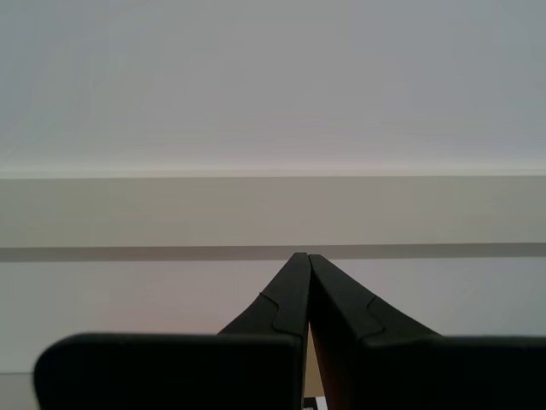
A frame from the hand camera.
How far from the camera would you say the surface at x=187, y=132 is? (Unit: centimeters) Approx. 14.7 cm.
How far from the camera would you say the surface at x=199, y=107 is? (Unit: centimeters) Approx. 14.5 cm.
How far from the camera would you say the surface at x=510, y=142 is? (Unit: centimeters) Approx. 16.9 cm.
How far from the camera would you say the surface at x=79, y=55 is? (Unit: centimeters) Approx. 13.4 cm.
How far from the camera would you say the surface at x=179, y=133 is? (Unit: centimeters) Approx. 14.7 cm.
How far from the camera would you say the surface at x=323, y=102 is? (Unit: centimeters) Approx. 14.9 cm.
